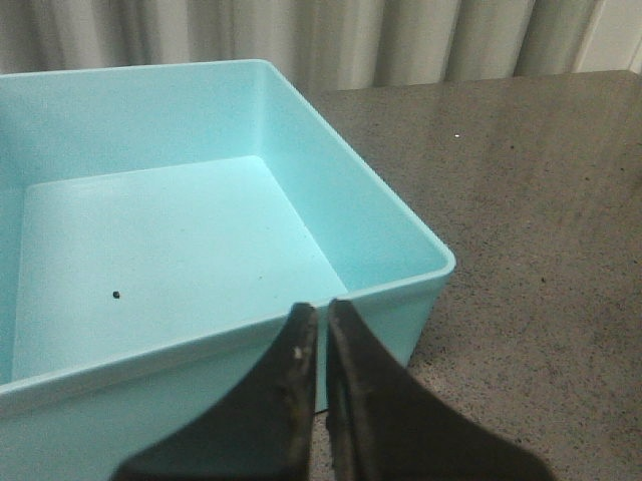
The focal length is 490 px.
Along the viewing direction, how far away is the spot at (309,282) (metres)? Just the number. 0.370
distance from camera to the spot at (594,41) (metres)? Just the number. 0.789
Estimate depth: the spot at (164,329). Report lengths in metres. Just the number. 0.327
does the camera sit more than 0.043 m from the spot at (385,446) Yes.
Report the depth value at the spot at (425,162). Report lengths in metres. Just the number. 0.558
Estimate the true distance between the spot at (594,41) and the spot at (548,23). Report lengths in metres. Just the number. 0.104
